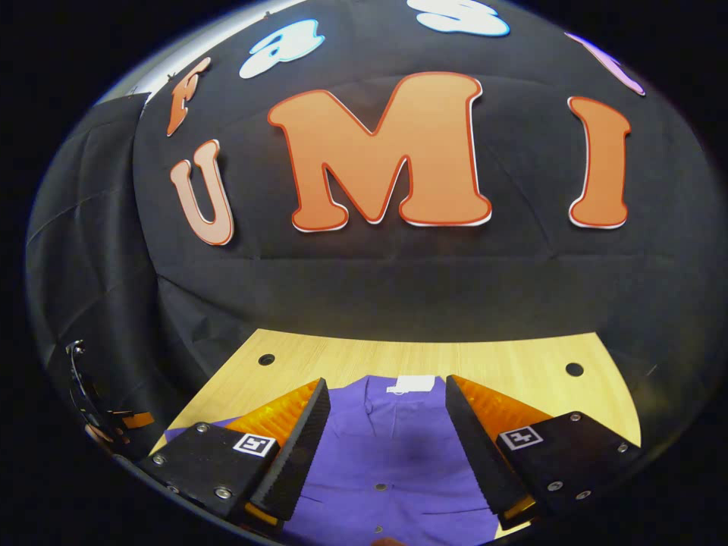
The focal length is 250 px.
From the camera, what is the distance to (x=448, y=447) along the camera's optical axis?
0.301 metres

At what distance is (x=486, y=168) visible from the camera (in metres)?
0.303

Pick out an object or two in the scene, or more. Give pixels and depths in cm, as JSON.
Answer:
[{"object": "purple garment", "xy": [384, 462], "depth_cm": 28.7}]

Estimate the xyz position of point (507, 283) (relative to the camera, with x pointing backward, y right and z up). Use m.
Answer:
(-0.427, 0.286, -0.022)

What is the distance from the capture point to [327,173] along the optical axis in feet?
1.230

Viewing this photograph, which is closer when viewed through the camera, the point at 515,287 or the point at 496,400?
the point at 496,400

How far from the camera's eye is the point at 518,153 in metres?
0.270

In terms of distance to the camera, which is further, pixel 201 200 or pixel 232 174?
pixel 201 200

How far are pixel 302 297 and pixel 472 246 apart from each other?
415mm

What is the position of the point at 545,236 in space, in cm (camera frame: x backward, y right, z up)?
(-34.0, 31.9, 7.6)

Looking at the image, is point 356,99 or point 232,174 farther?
point 232,174

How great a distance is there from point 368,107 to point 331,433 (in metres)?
0.635

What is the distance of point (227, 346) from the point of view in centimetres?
78.2

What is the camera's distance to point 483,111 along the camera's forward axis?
0.245 meters

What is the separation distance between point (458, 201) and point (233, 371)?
731 mm

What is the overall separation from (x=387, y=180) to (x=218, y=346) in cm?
86.8

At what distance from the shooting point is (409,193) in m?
0.364

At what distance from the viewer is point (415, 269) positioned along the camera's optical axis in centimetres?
45.9
